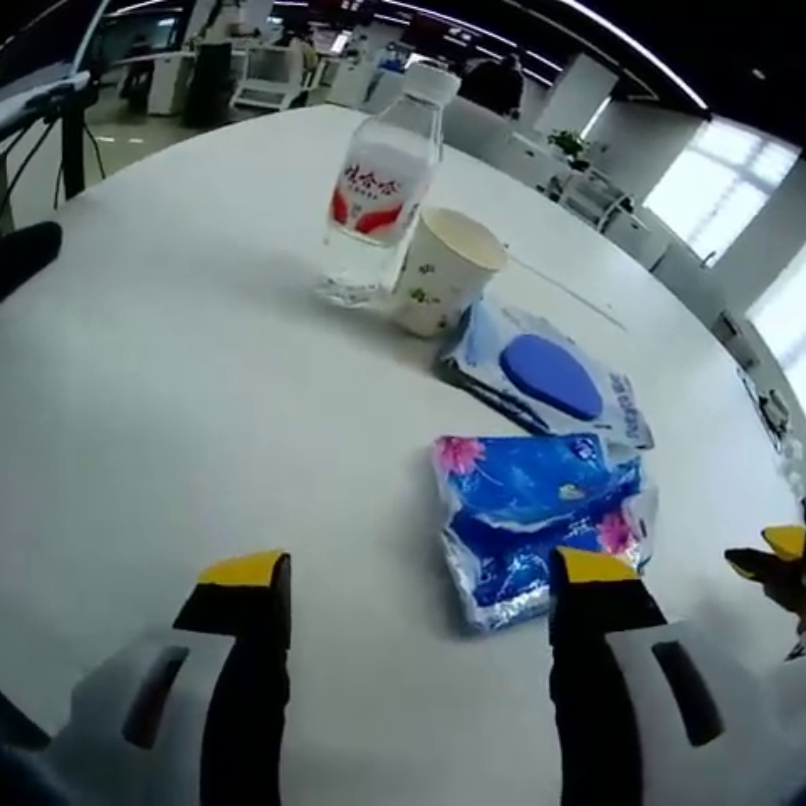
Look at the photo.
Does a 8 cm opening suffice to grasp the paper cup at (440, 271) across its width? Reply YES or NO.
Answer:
YES
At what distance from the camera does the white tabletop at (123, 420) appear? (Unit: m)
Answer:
About 0.139 m
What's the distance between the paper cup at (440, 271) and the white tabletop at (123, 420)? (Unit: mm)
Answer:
About 206 mm
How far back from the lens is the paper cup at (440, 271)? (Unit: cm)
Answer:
About 21.2 cm
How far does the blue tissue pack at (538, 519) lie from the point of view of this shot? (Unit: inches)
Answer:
About 6.5 in
